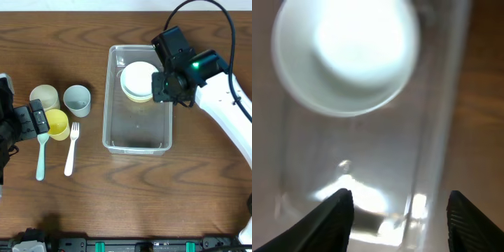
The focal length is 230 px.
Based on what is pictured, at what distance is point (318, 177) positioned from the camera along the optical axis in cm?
27.4

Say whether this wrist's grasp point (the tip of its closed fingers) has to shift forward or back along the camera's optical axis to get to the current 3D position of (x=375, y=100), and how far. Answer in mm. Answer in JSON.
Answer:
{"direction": "forward", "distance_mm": 110}

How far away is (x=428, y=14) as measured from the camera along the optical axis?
0.762ft

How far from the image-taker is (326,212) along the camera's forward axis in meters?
0.078

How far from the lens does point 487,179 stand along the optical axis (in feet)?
0.787

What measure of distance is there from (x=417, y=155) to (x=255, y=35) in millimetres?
229

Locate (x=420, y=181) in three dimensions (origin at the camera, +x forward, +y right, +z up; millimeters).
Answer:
(252, 48, -63)

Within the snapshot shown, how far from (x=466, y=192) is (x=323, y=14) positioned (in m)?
0.227

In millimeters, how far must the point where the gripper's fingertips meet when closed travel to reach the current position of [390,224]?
188

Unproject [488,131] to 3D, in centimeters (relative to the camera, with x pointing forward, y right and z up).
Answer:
(23.5, 11.9, -0.6)

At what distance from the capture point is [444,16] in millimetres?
230

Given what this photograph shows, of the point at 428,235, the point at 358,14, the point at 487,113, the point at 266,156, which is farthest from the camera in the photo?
the point at 266,156

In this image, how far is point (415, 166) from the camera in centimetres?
25.1

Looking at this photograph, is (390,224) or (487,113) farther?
(390,224)

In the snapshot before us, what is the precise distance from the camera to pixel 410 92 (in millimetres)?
244

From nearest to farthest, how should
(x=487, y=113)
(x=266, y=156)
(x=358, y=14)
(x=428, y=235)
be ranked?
1. (x=358, y=14)
2. (x=487, y=113)
3. (x=428, y=235)
4. (x=266, y=156)

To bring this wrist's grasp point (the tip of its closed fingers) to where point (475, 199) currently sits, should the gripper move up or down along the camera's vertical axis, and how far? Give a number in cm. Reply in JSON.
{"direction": "down", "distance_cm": 4.8}

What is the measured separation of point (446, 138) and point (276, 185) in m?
0.211

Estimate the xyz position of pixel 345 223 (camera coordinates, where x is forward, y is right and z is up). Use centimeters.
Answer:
(9.2, -1.3, -3.9)

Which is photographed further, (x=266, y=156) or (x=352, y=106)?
(x=266, y=156)

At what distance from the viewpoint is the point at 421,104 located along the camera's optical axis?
0.243 m

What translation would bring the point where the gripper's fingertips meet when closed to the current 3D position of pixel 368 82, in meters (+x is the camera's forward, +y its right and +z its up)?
(0.122, -0.017, 0.076)

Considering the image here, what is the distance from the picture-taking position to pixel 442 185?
0.816 ft

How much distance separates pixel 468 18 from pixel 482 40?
0.028 metres

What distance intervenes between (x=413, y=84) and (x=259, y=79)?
0.178 metres

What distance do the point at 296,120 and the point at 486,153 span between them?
0.712 feet

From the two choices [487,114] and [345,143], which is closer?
[487,114]
